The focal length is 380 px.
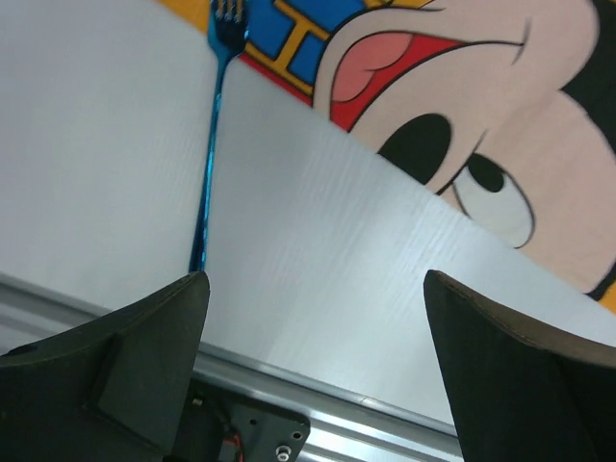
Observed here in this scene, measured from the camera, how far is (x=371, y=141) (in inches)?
9.81

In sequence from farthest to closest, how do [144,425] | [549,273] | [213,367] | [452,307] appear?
1. [213,367]
2. [549,273]
3. [452,307]
4. [144,425]

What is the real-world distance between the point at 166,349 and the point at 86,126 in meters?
0.206

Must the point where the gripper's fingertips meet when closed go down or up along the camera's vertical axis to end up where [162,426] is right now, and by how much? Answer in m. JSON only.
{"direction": "down", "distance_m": 0.037}

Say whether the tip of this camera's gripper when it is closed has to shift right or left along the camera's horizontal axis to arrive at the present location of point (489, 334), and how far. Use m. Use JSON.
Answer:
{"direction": "right", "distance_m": 0.043}

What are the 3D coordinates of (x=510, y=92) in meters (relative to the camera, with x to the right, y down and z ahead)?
(0.126, -0.088, 0.237)

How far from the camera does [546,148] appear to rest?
24.9 centimetres

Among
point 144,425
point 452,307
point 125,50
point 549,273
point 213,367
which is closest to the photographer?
point 144,425

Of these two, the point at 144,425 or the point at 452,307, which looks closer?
the point at 144,425

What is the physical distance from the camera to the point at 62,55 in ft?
0.769

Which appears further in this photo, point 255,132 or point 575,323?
point 575,323

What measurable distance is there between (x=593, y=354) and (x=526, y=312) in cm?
25.8

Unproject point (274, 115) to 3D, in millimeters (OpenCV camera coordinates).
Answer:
(-25, -76, 245)

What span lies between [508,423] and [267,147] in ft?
0.687

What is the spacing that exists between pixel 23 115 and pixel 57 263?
0.108 metres

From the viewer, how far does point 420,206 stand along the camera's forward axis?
0.264 metres

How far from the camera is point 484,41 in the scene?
22.8cm

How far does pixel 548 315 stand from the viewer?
0.294 meters

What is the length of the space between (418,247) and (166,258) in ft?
0.613

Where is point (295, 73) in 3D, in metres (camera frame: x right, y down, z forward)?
(-0.011, -0.099, 0.236)

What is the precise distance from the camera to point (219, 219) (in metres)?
0.270

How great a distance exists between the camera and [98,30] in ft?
0.752

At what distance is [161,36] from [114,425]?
0.226 metres

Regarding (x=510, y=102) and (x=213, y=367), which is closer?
(x=510, y=102)

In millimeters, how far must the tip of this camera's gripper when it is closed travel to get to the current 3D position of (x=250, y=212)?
131

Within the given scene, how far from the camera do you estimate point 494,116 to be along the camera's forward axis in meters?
0.242

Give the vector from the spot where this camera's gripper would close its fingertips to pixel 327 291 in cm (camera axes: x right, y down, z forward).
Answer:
(1.0, 2.6, 14.0)
